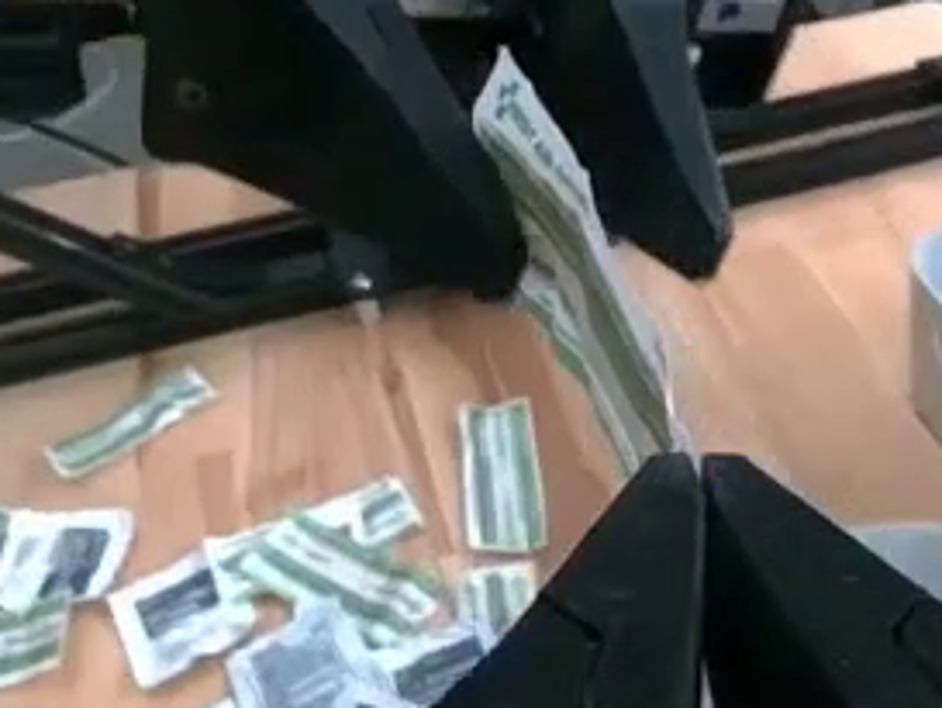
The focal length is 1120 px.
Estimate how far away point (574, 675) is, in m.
0.064
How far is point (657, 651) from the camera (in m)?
0.067
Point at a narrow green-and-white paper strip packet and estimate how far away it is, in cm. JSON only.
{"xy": [181, 391], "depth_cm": 55.6}
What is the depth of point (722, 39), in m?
0.250
